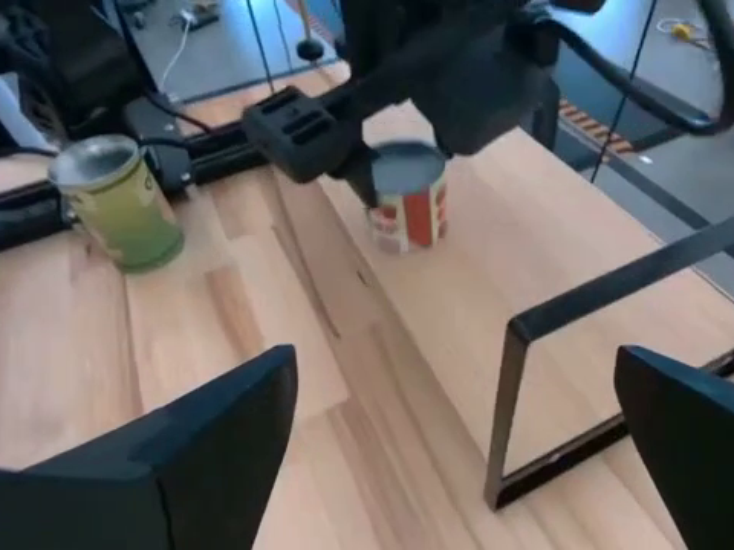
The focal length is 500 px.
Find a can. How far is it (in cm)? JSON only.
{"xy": [103, 177], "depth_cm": 37.4}
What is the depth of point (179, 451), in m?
0.062
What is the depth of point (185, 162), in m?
0.508
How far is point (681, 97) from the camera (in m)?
2.191
